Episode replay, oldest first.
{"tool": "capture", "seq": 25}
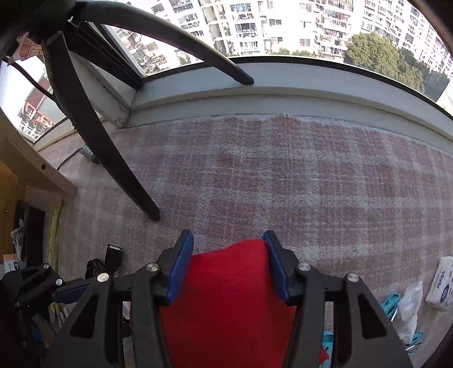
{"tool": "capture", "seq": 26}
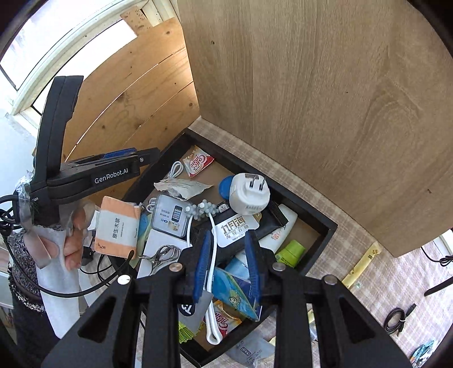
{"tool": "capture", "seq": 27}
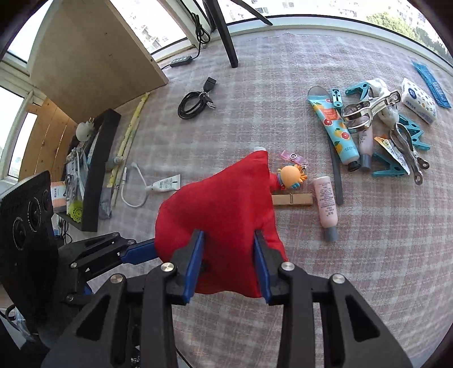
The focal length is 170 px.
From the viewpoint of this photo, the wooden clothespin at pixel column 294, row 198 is 18.2 centimetres away.
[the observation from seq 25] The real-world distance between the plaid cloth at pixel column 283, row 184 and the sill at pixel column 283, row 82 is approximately 10.5 centimetres.
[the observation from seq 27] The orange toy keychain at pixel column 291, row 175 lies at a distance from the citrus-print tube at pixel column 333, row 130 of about 7.9 centimetres.
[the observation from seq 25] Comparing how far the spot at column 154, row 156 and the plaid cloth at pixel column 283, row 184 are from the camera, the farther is the spot at column 154, row 156.
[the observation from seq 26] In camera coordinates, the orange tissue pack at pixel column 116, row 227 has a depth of 27.0 centimetres.
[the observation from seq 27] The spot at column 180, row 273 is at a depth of 7.1 centimetres.
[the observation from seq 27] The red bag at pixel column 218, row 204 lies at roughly 10.9 centimetres from the camera.
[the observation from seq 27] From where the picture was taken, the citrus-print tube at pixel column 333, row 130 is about 17.0 centimetres away.
